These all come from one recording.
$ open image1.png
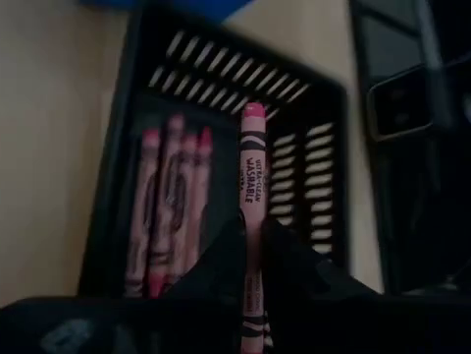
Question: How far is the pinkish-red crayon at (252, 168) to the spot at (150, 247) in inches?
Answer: Best guess: 2.8 in.

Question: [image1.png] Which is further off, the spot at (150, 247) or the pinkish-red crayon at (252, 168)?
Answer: The spot at (150, 247) lies farther out.

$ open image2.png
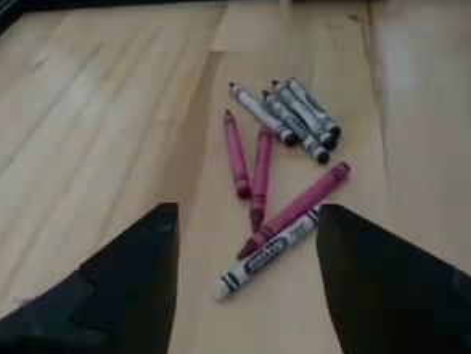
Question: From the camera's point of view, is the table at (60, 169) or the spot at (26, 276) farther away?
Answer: That would be the table at (60, 169).

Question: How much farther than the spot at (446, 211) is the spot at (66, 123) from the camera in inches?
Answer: 4.2 in farther.

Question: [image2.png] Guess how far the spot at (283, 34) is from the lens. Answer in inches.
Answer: Approximately 18.6 in.

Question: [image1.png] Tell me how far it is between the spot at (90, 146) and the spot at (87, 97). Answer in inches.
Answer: Around 1.0 in, point to point.

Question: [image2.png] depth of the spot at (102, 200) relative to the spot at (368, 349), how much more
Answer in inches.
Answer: About 9.4 in.

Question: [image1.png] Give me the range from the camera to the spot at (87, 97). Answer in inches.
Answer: Estimated at 5.9 in.

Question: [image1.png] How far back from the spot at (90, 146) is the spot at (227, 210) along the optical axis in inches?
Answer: Roughly 1.3 in.

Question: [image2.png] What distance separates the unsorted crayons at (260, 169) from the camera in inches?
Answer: Its depth is about 12.7 in.

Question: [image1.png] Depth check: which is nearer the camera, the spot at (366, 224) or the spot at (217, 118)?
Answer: I'd say the spot at (217, 118).

